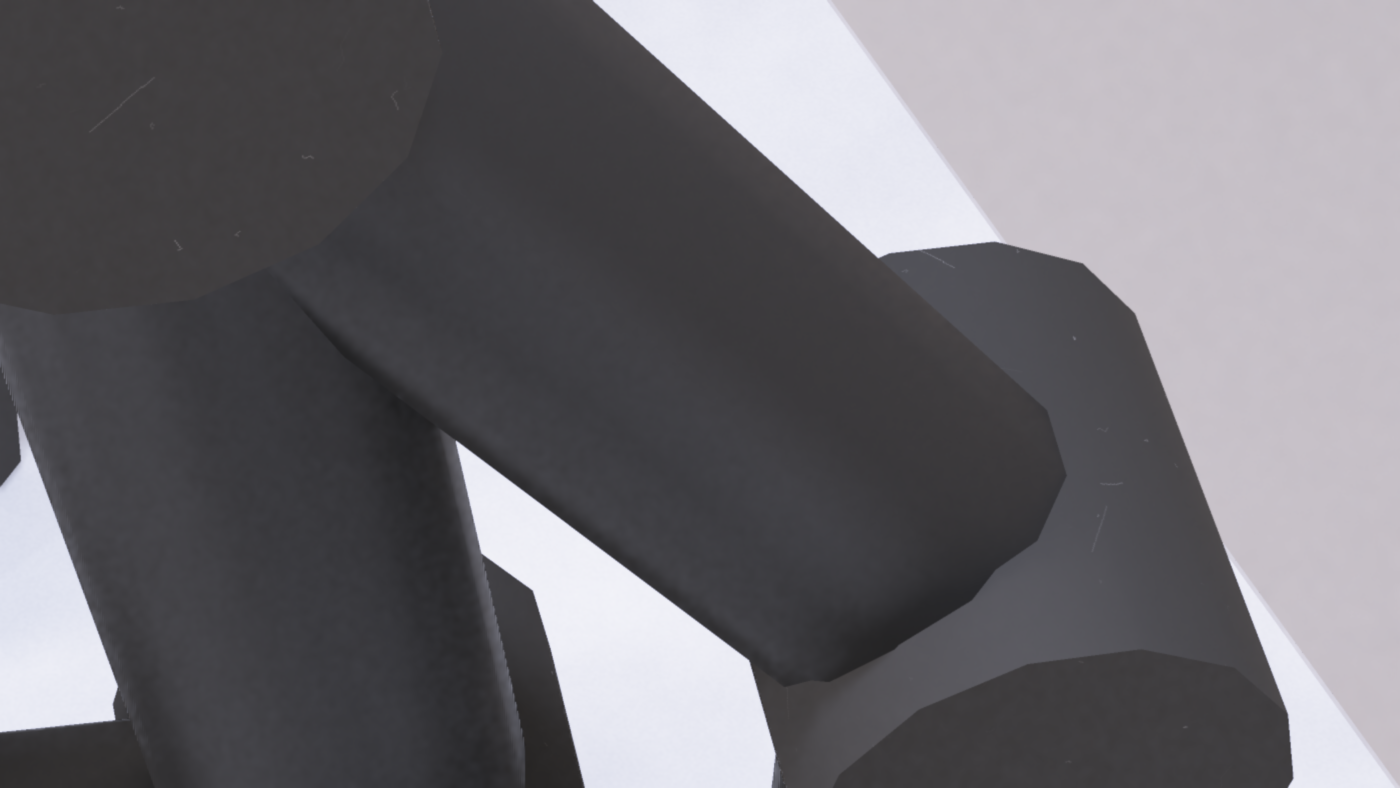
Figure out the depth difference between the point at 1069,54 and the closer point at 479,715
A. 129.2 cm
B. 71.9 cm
A
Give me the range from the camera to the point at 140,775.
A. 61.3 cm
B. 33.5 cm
A
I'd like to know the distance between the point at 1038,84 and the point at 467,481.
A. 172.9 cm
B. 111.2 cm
B
